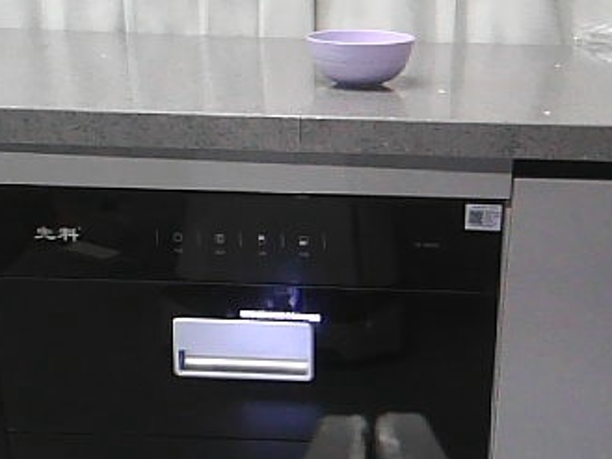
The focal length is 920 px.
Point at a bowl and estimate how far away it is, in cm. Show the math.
Pixel: (358, 58)
Edge pixels: (313, 58), (408, 58)
Apparent span = 408 − 313 = 95 px
Real span ≈ 11.2 cm
Depth = focal length × real span ÷ apparent span = 920 × 11.2 ÷ 95 = 108.5 cm
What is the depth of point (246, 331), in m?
1.070
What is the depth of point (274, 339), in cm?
107.2
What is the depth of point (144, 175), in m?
1.005
